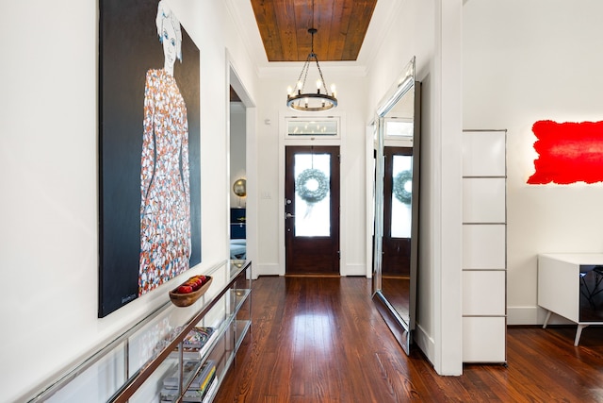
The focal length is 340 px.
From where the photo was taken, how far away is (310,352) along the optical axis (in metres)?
2.65

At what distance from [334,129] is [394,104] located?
2.08 meters

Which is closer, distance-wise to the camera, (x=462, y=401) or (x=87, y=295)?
(x=87, y=295)

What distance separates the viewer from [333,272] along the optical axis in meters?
5.33

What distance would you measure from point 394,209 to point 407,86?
44.7 inches

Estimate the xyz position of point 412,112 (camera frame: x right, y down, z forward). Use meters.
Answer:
(0.90, -0.72, 2.75)

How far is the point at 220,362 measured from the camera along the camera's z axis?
226cm

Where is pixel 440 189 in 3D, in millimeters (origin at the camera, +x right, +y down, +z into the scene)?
(968, -85, 2361)

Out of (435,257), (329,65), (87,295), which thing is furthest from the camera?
(329,65)

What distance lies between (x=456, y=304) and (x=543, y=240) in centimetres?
156

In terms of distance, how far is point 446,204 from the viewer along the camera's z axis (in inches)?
92.6

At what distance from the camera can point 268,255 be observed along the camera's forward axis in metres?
5.33

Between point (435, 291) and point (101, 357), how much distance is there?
2.04 metres

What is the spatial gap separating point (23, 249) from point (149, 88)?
938 mm

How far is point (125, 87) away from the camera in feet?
4.57

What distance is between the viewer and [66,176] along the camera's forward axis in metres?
1.09

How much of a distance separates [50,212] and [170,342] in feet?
2.14

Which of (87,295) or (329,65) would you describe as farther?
(329,65)

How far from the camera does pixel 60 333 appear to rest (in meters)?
1.06

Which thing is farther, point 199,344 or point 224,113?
point 224,113

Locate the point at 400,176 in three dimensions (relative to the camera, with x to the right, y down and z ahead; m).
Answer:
(0.91, -0.23, 3.12)

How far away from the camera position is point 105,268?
1.27 meters

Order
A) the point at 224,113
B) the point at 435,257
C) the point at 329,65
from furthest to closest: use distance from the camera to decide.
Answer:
the point at 329,65, the point at 224,113, the point at 435,257
